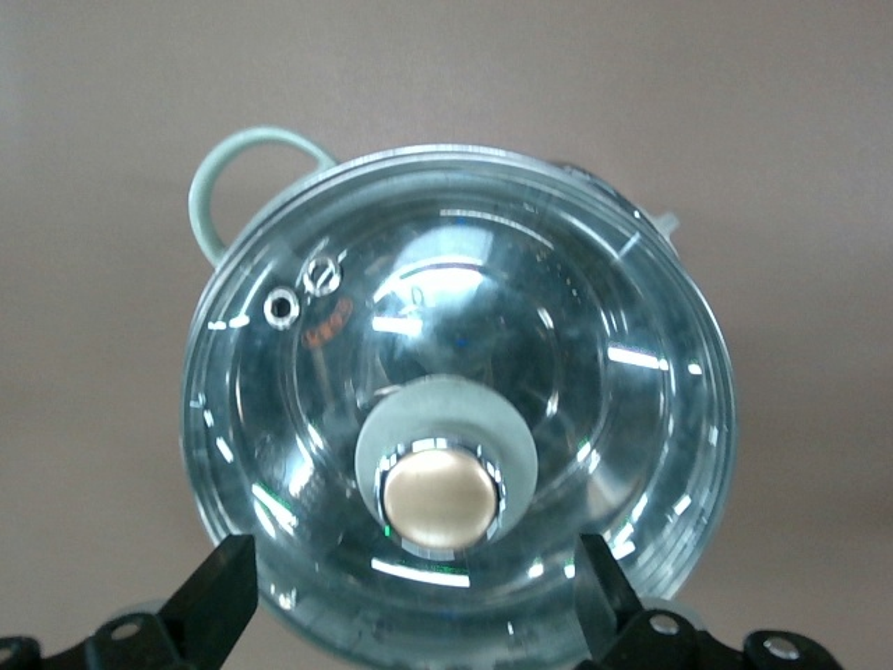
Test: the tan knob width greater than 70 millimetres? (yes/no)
No.
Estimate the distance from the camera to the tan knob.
~179 millimetres.
